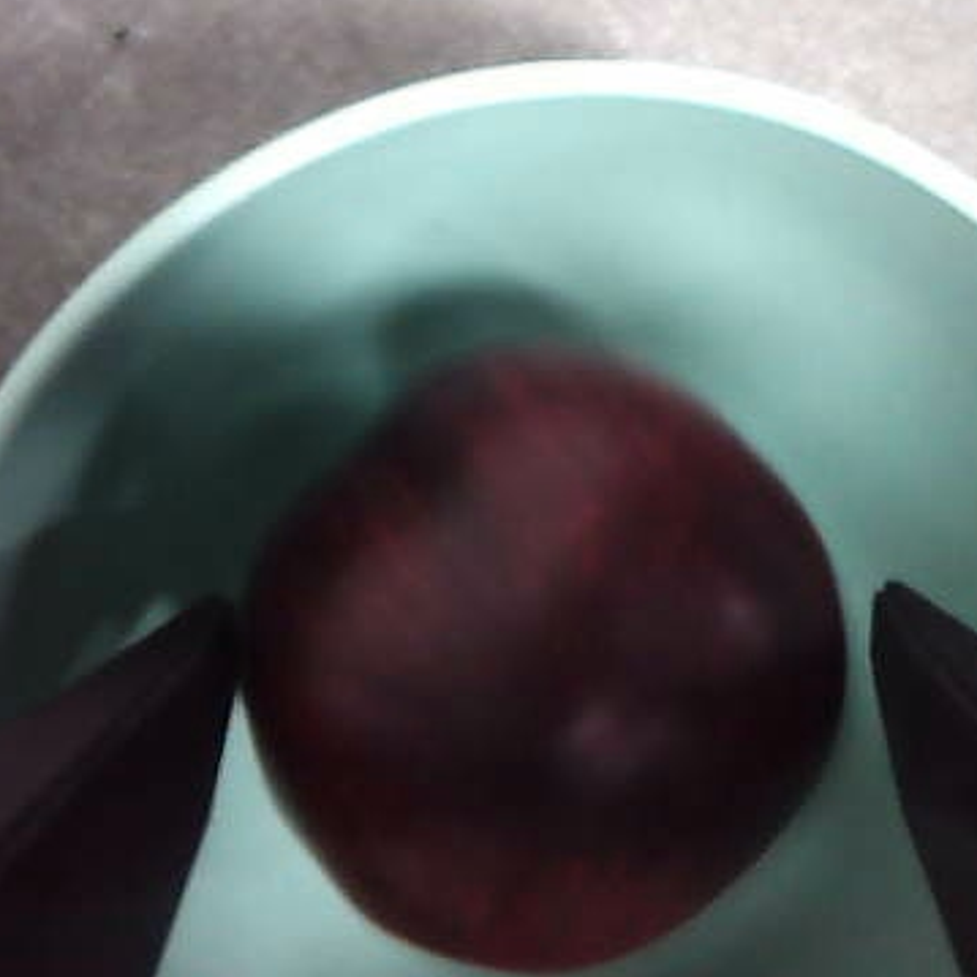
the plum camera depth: 4 inches
